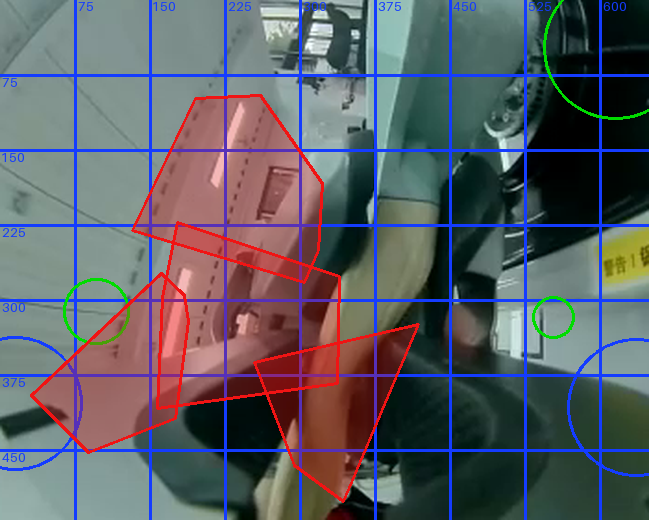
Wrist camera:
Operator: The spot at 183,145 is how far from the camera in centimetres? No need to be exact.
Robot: 269cm
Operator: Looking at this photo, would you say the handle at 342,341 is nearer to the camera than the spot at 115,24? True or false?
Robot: True
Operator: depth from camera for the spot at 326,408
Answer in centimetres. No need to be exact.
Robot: 9cm
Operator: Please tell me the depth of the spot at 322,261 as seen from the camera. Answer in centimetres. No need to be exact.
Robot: 9cm
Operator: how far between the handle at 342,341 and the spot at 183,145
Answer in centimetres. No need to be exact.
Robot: 327cm
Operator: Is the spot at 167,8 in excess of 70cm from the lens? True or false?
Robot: True
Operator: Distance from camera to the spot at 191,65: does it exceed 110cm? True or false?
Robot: True
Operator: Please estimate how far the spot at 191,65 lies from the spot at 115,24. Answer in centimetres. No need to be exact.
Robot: 111cm
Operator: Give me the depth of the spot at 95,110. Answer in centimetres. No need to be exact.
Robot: 150cm
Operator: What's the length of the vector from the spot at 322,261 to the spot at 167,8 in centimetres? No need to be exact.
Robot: 306cm
